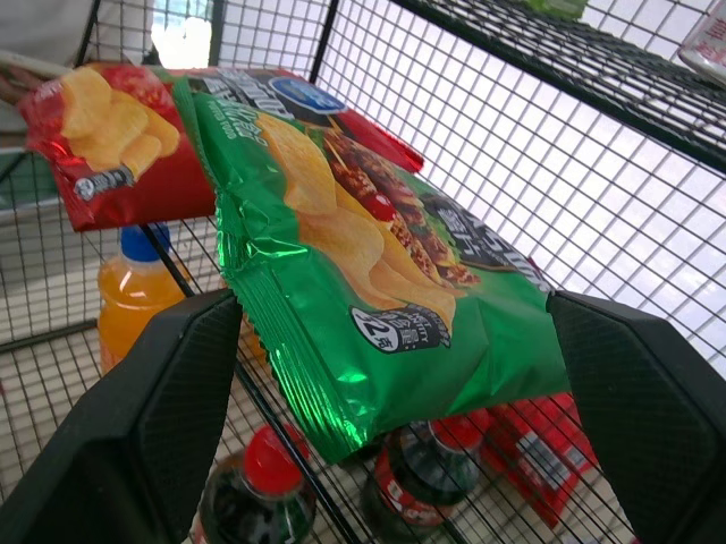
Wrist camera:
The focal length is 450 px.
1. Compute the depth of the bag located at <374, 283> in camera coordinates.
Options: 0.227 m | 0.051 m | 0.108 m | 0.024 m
0.108 m
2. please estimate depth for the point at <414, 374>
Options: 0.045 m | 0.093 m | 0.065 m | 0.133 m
0.093 m
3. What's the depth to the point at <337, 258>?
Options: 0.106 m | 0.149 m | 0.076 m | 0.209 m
0.106 m
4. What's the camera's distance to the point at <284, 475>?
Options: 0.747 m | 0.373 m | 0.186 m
0.186 m
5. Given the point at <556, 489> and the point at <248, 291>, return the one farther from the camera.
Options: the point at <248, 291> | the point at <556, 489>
the point at <556, 489>
